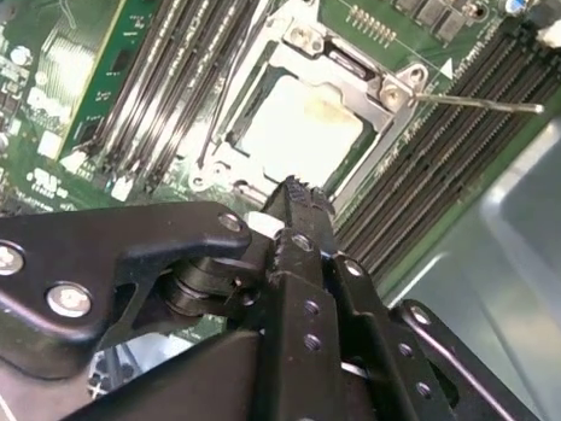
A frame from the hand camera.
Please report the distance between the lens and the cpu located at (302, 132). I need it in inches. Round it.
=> The depth is 8in.
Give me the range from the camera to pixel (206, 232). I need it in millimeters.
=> About 104mm.
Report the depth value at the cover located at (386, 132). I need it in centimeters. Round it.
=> Maybe 22cm.
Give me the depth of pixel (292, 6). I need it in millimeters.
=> Depth: 196mm.
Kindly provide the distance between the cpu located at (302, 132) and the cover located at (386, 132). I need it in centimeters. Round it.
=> Straight line: 4cm.
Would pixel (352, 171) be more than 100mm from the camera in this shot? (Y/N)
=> Y
